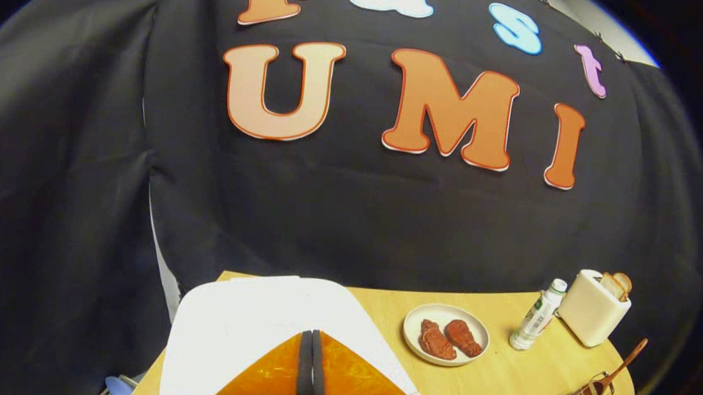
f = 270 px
- pixel x=224, y=207 depth (from camera): 0.72 m.
- distance pixel x=312, y=142 to pixel x=160, y=313: 0.85 m.
- pixel x=448, y=323 depth value: 0.53 m.
